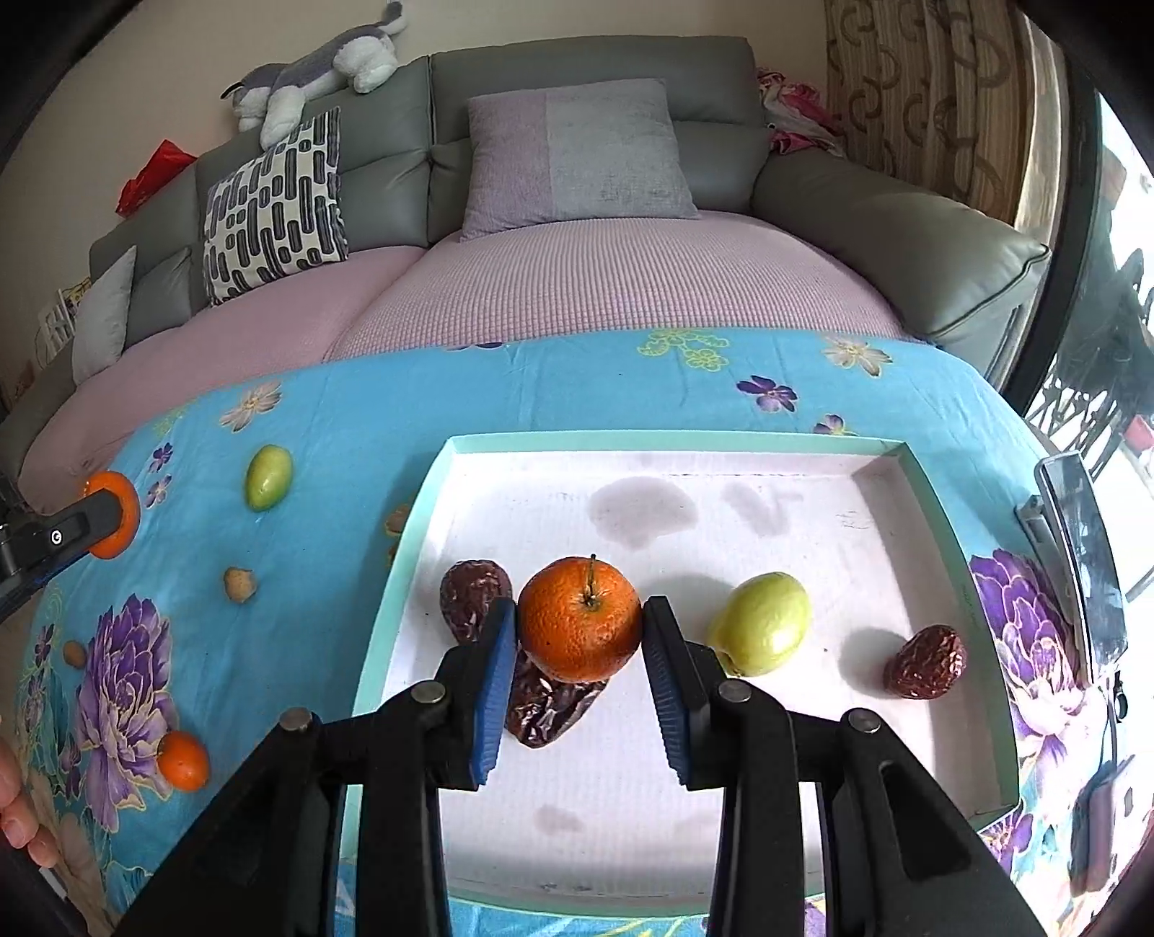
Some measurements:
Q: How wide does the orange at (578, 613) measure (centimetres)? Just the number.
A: 3.0
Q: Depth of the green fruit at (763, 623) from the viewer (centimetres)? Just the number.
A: 15.3
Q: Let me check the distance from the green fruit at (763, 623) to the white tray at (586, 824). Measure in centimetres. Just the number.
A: 10.5
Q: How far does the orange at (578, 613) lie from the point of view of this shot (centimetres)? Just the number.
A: 9.7
